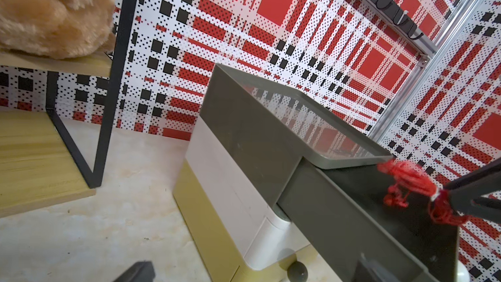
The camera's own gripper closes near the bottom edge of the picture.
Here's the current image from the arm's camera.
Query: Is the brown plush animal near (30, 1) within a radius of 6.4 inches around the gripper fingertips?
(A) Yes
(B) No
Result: (B) No
